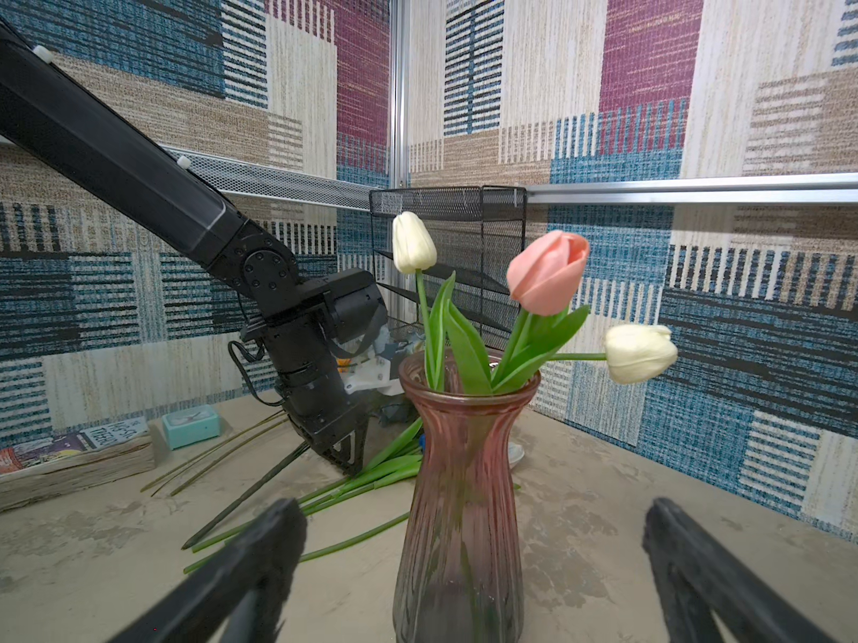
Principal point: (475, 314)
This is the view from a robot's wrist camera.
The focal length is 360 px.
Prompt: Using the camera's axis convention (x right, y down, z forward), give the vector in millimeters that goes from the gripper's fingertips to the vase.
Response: (-9, 116, 155)

